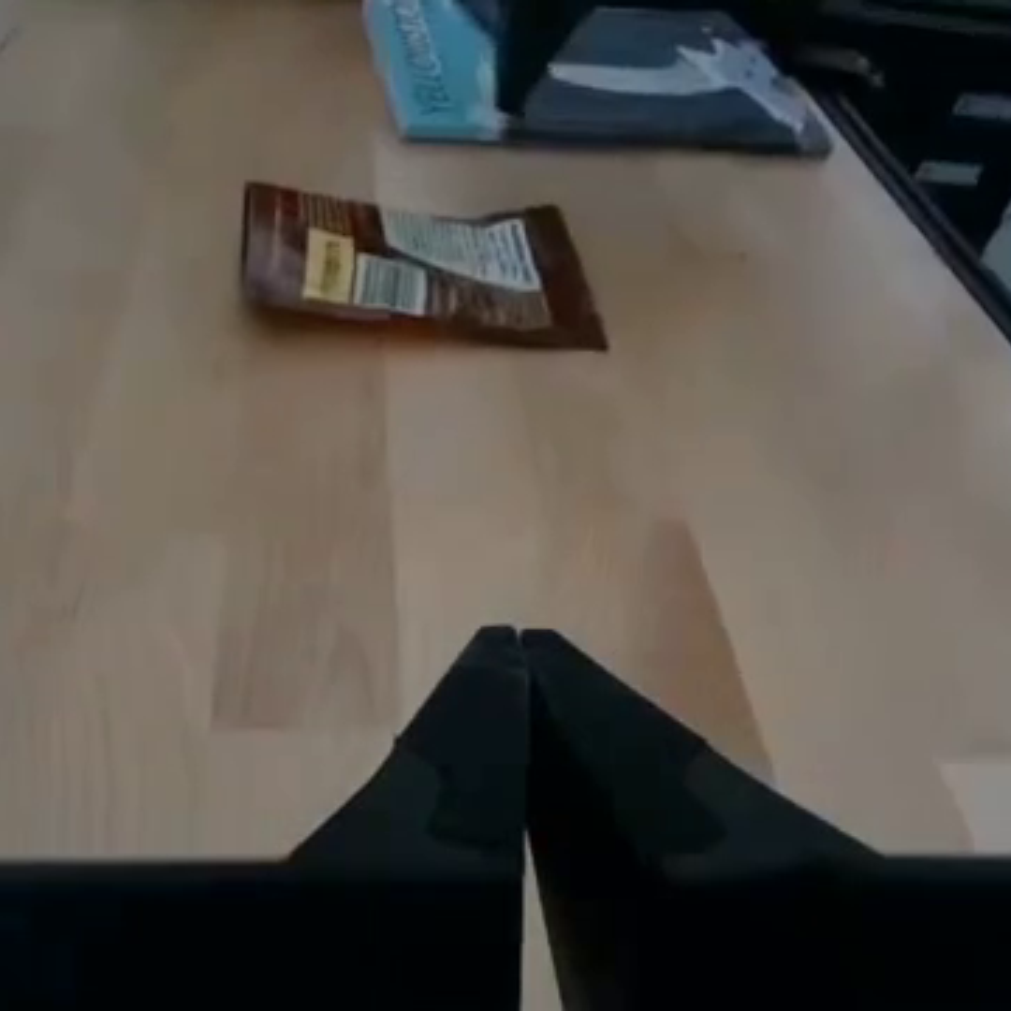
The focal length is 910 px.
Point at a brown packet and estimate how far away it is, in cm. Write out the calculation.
Pixel: (344, 256)
Edge pixels: (243, 253), (582, 279)
Size in the image = sqrt((582 - 243)**2 + (279 - 253)**2) = 340 px
Actual size ~ 12.5 cm
Distance = focal length * actual size / size in the image = 910 * 12.5 / 340 = 33.5 cm
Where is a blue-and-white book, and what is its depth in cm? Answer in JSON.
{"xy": [664, 80], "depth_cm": 47.0}
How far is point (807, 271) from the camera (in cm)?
37.1
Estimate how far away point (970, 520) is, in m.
0.281
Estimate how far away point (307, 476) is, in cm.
25.7
